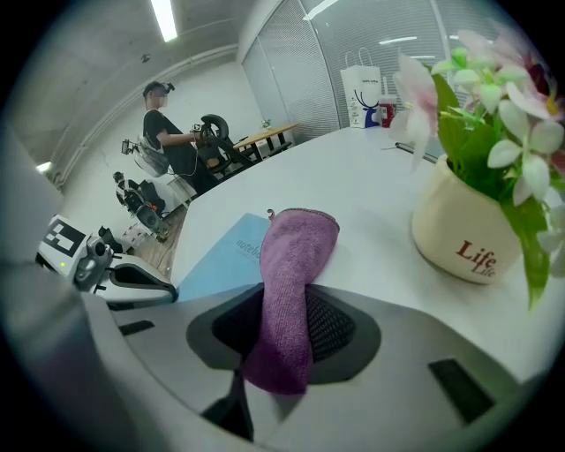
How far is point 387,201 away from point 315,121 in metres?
2.022

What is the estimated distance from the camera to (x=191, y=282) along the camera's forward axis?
0.514ft

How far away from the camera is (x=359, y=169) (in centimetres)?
24.1

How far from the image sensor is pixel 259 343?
0.073 metres

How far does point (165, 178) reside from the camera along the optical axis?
263.7cm

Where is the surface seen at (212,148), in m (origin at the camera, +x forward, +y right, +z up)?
(2.749, -1.726, 1.773)

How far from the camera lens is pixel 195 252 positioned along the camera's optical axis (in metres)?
0.215

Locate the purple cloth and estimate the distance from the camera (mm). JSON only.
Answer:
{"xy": [300, 244], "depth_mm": 109}

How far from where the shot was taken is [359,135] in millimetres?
419

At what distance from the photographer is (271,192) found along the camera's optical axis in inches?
11.04

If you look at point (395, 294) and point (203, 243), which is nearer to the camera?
point (395, 294)

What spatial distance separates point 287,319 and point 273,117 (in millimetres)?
3357

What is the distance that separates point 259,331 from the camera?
0.256ft

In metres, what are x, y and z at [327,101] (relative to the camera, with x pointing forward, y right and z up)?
(1.201, 0.514, 1.423)

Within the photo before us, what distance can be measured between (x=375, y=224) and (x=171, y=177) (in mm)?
4072

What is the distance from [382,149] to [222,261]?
438 mm

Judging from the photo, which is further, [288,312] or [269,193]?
[269,193]
